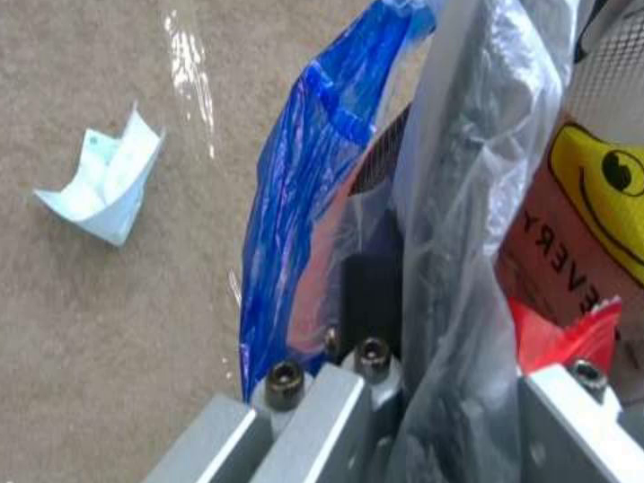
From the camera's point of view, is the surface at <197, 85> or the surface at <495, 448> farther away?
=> The surface at <197, 85>
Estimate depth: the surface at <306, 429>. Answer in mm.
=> 77mm
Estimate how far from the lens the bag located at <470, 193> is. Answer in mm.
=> 89mm
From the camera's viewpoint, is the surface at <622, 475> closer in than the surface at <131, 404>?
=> Yes
